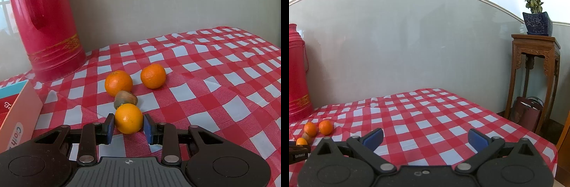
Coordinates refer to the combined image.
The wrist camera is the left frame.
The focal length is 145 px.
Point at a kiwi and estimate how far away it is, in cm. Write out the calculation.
Position in the image: (125, 99)
Opposite edges: (114, 101), (136, 96)
Size in the image = √((136 − 114)² + (101 − 96)²) = 23 px
Actual size ≈ 2.8 cm
Depth = focal length × actual size / size in the image = 145 × 2.8 / 23 = 17.7 cm
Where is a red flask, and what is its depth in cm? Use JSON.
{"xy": [44, 16], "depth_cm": 23.0}
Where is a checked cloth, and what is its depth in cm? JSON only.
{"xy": [216, 96], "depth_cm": 18.1}
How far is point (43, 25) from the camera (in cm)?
23.8
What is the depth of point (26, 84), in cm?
19.0
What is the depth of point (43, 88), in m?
0.283
